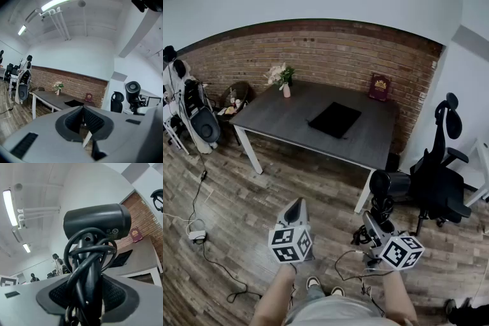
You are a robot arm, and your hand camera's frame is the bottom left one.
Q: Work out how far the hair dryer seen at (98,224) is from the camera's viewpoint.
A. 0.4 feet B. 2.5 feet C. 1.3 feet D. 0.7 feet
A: A.
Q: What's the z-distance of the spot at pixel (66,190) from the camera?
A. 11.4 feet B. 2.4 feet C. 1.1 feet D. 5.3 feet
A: D.
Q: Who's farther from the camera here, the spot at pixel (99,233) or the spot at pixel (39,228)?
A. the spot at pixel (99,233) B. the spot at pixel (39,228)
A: B.
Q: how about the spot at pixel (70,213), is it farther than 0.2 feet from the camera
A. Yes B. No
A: A.
